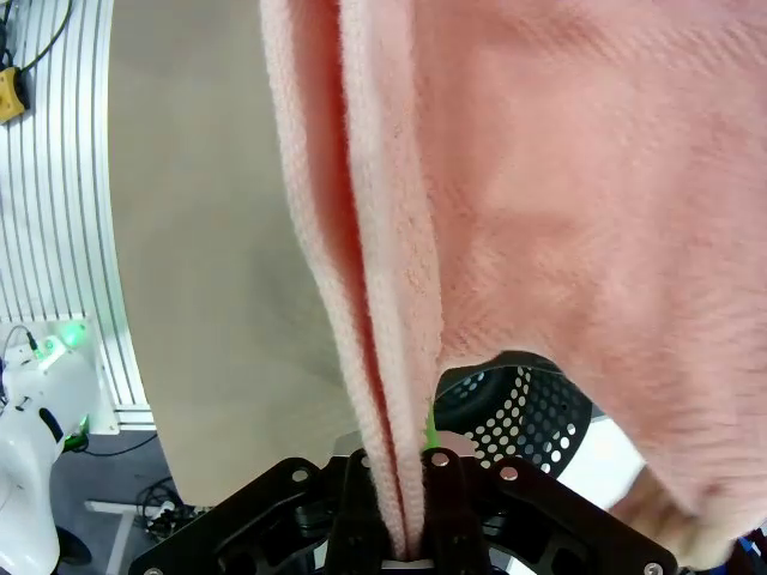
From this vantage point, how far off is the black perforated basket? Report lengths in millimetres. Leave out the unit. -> 620
